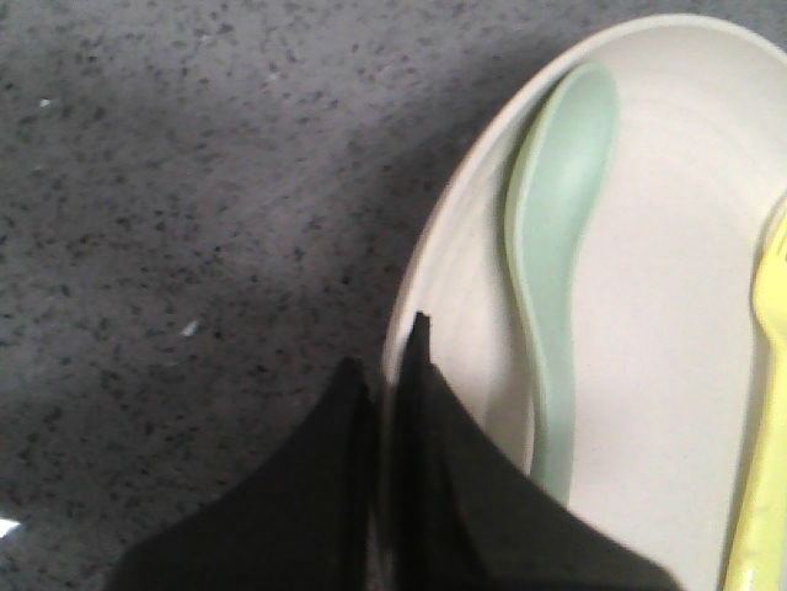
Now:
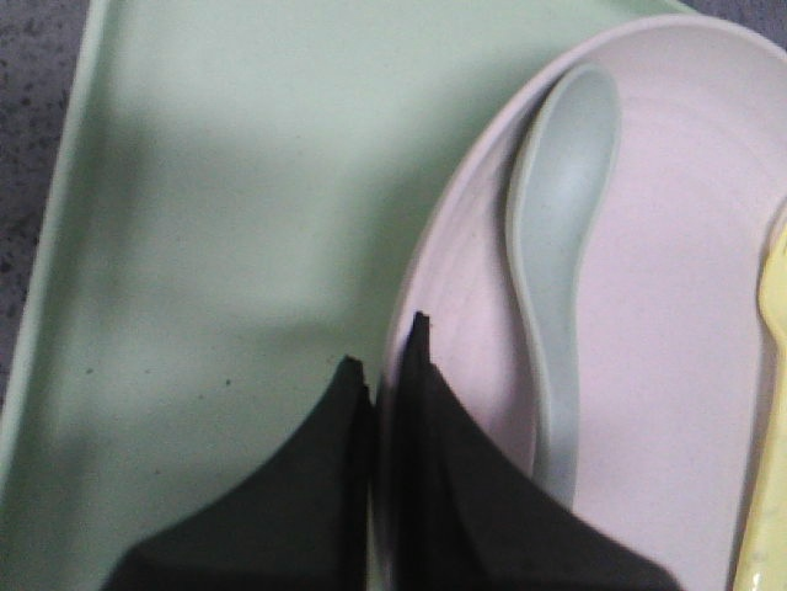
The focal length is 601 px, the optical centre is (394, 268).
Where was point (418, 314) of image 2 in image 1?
moved
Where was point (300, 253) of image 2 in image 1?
out of view
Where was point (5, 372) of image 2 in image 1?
out of view
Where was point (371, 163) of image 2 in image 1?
out of view
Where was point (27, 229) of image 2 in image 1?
out of view
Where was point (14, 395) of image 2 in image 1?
out of view
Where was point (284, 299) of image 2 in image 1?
out of view
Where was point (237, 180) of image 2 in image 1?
out of view
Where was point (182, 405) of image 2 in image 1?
out of view
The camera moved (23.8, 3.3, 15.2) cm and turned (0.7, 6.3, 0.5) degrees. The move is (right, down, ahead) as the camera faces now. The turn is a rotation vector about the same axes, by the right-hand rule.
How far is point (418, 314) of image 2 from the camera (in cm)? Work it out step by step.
In image 1: it moved, so can't triangulate
Depth ≈ 12.7 cm
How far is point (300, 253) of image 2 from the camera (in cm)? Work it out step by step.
In image 1: out of view, so can't triangulate
Depth ≈ 15.1 cm
